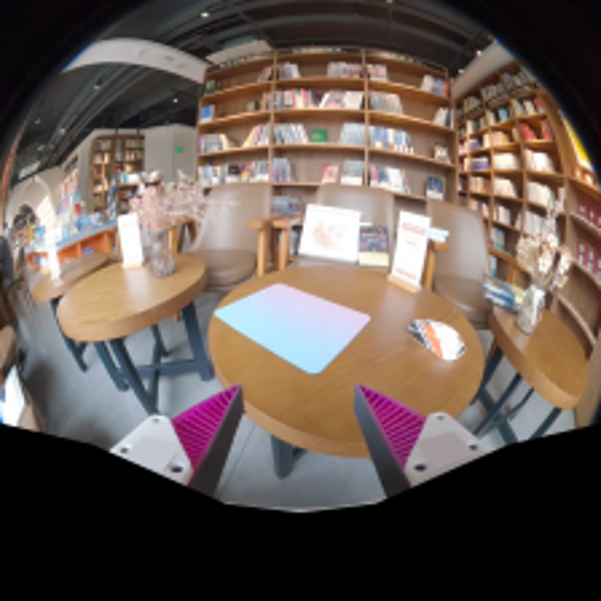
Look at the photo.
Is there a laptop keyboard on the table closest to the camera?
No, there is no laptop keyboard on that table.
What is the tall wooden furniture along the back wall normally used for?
Holding and displaying books.
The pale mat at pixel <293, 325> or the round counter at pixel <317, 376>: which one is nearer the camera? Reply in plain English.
The round counter is the nearer one.
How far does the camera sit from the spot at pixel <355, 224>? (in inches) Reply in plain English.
45.0 in from the camera.
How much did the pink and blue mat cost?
The photo can't show what the mat cost.
